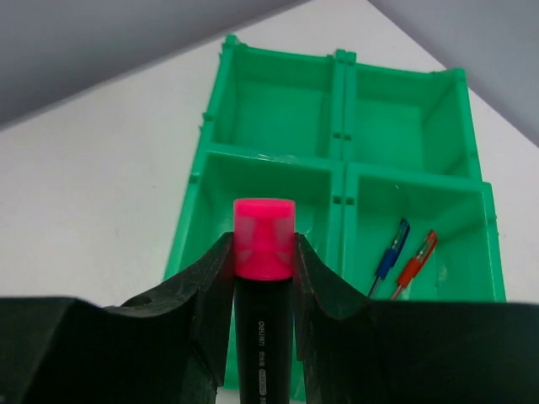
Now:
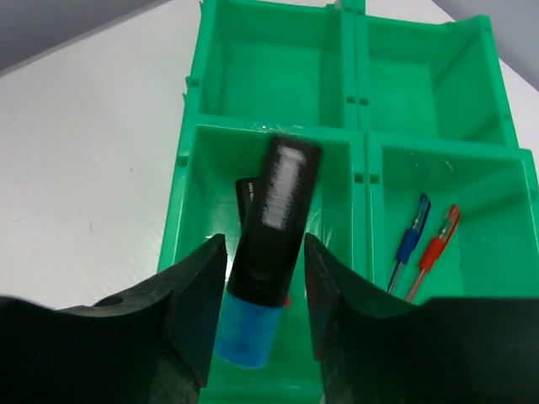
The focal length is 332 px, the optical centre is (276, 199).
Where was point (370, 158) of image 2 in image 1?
[348, 184]
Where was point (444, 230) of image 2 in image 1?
[421, 251]
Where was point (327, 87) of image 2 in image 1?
[323, 124]
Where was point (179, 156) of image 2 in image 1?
[192, 175]
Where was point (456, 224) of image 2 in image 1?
[433, 247]
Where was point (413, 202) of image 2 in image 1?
[394, 225]
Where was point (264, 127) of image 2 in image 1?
[262, 155]
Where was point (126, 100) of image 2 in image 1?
[154, 128]
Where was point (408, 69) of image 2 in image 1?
[399, 109]
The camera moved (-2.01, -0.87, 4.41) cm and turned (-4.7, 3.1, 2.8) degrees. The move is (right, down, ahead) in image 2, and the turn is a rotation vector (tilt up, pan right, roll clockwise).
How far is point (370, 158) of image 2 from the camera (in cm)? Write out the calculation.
Match in image 1: (348, 184)
Lens distortion: small
With the camera's turn undone = (348, 184) rotated by (4.7, -3.1, -2.8) degrees = (328, 154)
Shift in x = 328 − 370 = -42 px
Pixels from centre = 328 − 276 = 52 px
Depth = (focal length × move right − pixels from centre × move ahead) ÷ shift = (332 × (-2.01) − 52 × 4.41) ÷ (-42) = (-667.32 − 229.32) ÷ (-42) = -896.64 ÷ (-42) = 21.3 cm
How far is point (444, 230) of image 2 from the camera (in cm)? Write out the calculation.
Match in image 1: (421, 251)
Lens distortion: small
With the camera's turn undone = (421, 251) rotated by (4.7, -3.1, -2.8) degrees = (401, 216)
Shift in x = 401 − 444 = -43 px
Pixels from centre = 401 − 276 = 125 px
Depth = (focal length × move right − pixels from centre × move ahead) ÷ shift = (332 × (-2.01) − 125 × 4.41) ÷ (-43) = (-667.32 − 551.25) ÷ (-43) = -1218.57 ÷ (-43) = 28.3 cm
